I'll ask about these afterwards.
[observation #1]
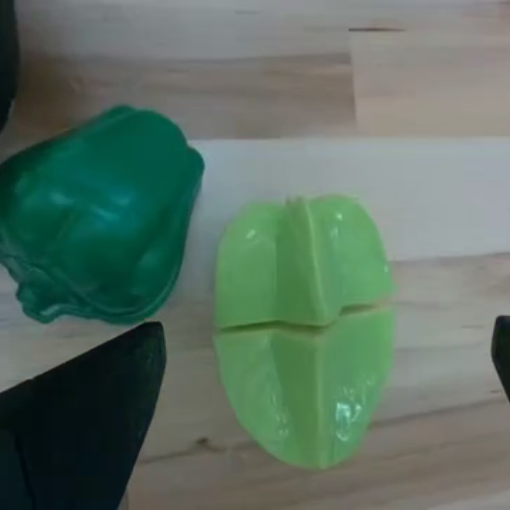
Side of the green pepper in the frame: left.
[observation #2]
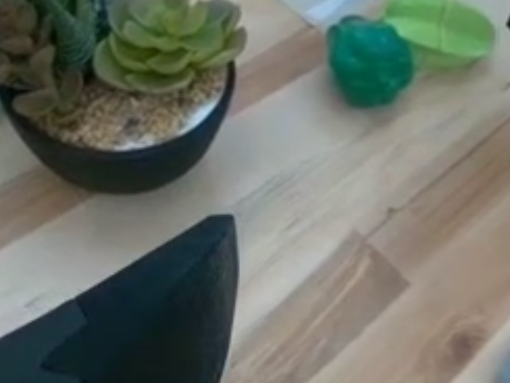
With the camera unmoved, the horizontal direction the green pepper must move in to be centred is left.
